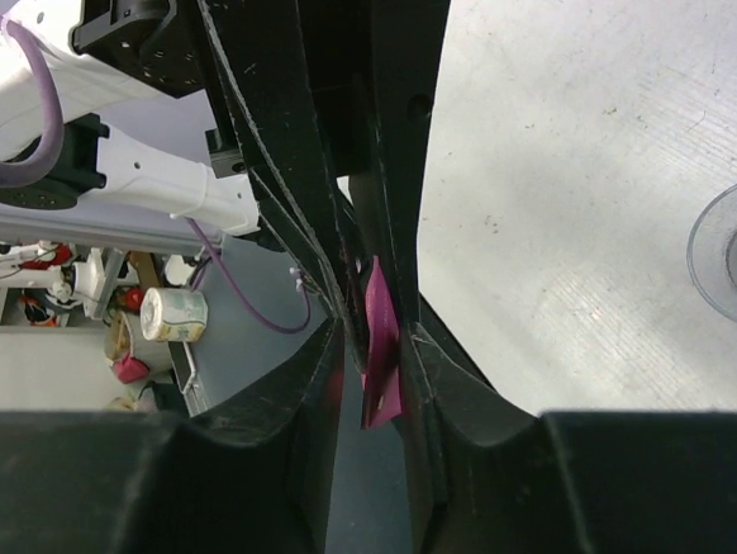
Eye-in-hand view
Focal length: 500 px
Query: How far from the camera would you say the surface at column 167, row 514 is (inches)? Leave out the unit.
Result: 1.6
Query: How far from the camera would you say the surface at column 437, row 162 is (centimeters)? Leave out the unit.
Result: 57.9
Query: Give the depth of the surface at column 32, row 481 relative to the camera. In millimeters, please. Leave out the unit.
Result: 31
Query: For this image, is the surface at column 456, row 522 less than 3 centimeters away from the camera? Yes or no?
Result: No.
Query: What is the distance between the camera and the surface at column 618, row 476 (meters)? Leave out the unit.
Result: 0.031
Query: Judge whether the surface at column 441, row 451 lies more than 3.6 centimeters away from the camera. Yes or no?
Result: Yes.
